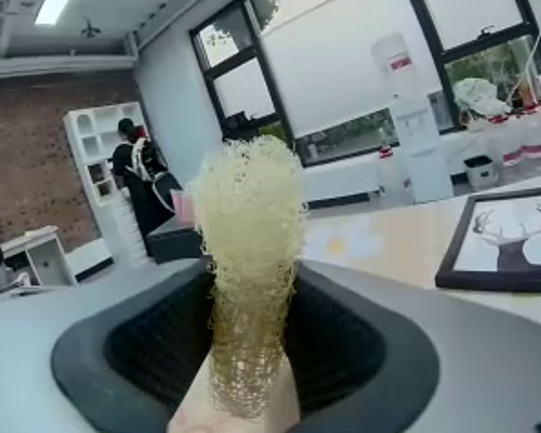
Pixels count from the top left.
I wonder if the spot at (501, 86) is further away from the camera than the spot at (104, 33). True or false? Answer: False.
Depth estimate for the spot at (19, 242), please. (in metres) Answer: 1.94
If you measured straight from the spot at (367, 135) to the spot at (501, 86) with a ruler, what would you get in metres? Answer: 1.36
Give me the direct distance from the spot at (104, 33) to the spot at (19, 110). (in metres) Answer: 1.49
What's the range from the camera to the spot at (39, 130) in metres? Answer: 2.47
